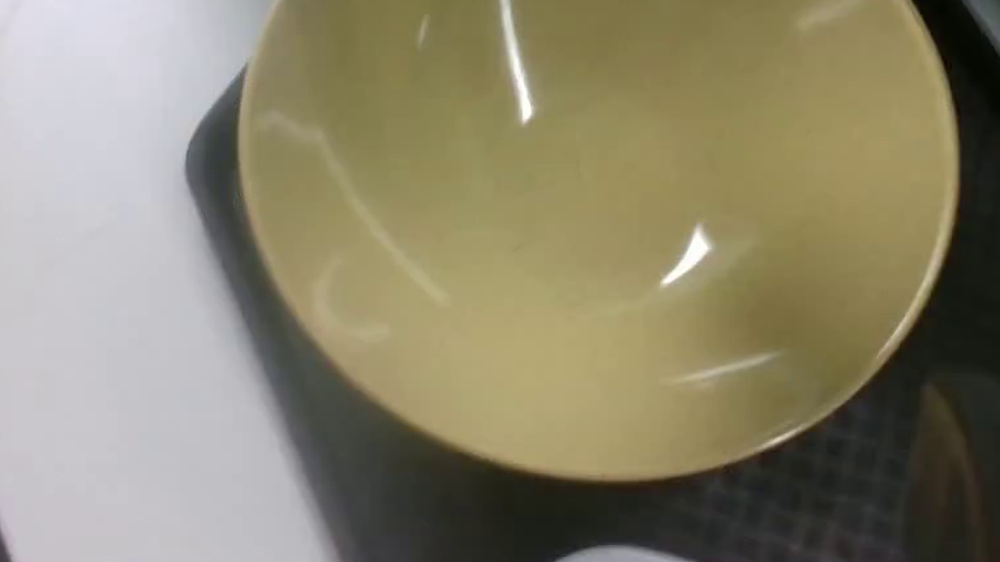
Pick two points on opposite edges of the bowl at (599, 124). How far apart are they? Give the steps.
True size: about 21.6 cm
Opposite edges: (247, 206), (953, 118)
Size in pixels = sqrt((953 - 247)^2 + (206 - 118)^2) = 711 px
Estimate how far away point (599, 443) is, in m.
0.347
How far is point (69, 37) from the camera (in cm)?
45.8
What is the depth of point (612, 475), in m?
0.332
